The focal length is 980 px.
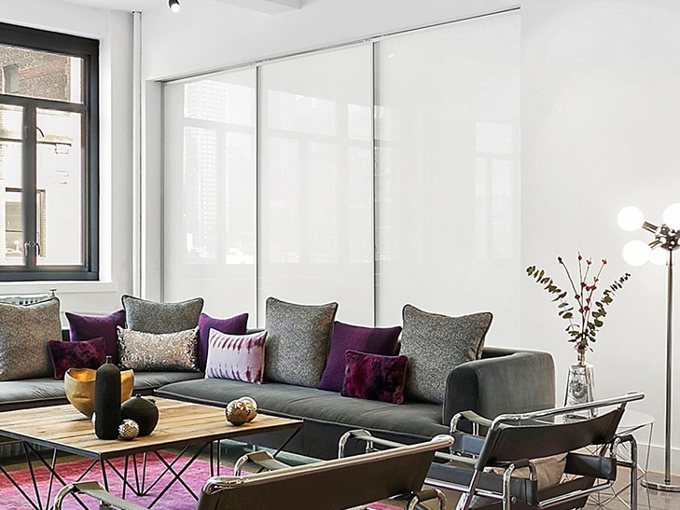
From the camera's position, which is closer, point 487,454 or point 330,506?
point 330,506

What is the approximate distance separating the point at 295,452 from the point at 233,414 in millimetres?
1233

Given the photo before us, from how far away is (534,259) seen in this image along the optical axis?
5.82 meters

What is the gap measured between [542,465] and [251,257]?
483 cm

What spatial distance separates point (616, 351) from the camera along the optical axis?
549cm

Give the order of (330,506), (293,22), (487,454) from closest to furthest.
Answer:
1. (330,506)
2. (487,454)
3. (293,22)

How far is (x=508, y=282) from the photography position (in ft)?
19.7

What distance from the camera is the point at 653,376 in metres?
5.34

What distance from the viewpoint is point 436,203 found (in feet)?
20.9

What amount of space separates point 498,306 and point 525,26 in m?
1.70

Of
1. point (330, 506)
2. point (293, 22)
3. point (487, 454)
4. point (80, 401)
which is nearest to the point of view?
point (330, 506)

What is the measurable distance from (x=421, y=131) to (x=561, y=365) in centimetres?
181

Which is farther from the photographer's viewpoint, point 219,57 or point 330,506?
point 219,57

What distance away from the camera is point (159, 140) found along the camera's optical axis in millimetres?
8632

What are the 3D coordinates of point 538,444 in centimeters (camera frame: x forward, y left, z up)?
(295, -61, -58)

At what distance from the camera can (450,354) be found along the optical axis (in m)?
5.18

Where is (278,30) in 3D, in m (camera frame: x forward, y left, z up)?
(7.44, 0.46, 1.70)

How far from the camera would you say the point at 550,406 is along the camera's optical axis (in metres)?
5.06

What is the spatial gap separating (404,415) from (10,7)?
16.3ft

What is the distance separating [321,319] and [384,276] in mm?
785

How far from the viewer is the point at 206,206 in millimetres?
8189

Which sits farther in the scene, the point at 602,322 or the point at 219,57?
the point at 219,57

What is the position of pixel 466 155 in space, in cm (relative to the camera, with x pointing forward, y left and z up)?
(620, -81, 63)
